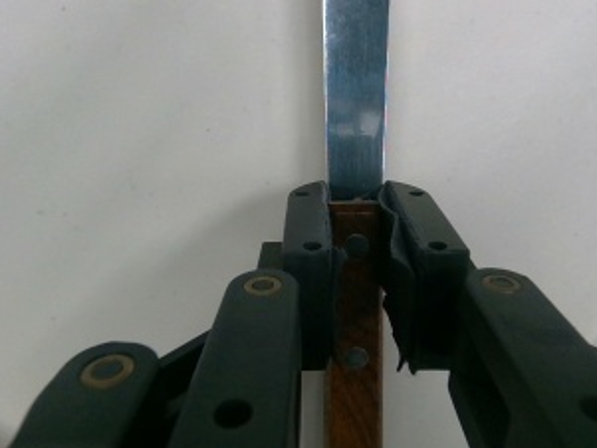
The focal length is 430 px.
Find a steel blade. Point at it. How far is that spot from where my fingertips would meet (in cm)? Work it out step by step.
Where the fingertips would meet: at (363, 245), depth ≈ 11.2 cm
Steel blade: at (356, 98), depth ≈ 9.8 cm
Ahead = object depth - fingertip depth = 9.8 - 11.2 = -1.4 cm
Right of the fingertips ≈ -0.3 cm
Down from the fingertips ≈ -3.4 cm
Distance = sqrt(ahead^2 + right^2 + down^2) = sqrt((-1.4)^2 + (-0.3)^2 + (-3.4)^2) = 3.7 cm
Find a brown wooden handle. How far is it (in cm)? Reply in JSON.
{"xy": [356, 395], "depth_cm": 10.2}
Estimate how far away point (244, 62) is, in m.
0.102
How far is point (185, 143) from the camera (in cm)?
10.2
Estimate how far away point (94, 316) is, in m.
0.103
